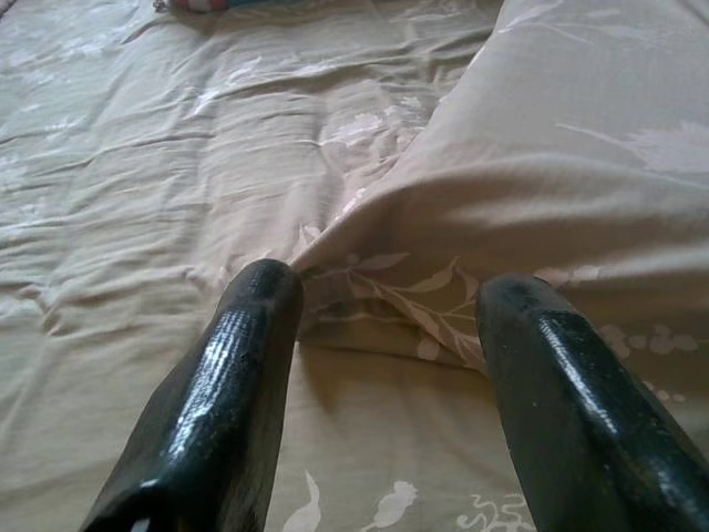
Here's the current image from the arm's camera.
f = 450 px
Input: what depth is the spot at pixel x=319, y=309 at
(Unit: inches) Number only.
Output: 13.2
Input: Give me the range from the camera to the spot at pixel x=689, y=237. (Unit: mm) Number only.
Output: 226
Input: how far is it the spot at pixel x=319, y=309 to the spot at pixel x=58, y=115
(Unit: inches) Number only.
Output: 20.7
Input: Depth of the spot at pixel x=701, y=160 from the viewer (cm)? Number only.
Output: 25.6
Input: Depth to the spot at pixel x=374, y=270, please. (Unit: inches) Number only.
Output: 12.7
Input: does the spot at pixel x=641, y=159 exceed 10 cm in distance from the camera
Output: Yep.
